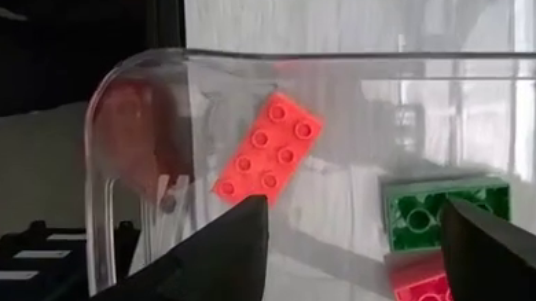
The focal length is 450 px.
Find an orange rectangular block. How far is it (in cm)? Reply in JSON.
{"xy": [285, 131], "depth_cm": 23.5}
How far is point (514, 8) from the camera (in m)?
0.247
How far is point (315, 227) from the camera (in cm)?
26.9
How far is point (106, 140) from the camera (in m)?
0.163
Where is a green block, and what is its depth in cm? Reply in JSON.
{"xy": [412, 201], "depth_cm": 24.6}
